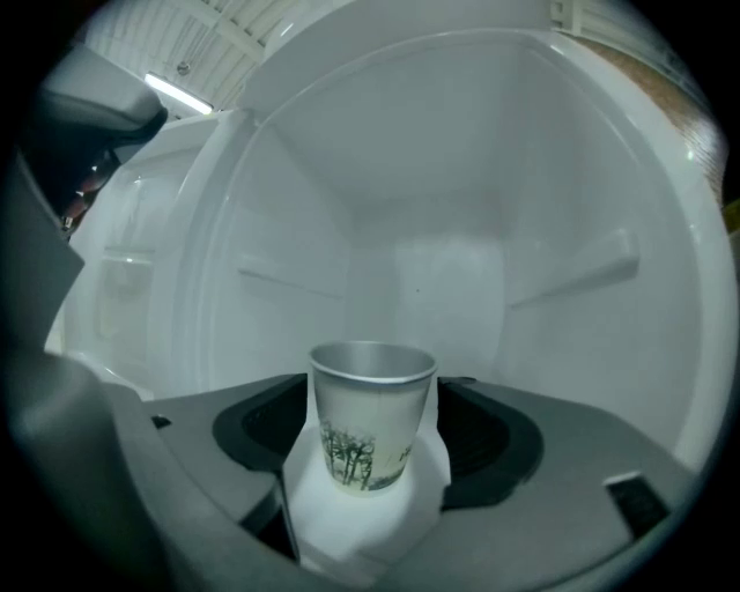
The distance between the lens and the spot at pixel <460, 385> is 6.3 cm.
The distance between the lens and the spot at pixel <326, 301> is 22.5 cm.
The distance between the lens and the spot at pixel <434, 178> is 20.0 cm.
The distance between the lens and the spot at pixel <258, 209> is 13.9 cm.
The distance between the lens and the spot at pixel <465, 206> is 20.2 cm.
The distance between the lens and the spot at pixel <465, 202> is 20.2 cm.
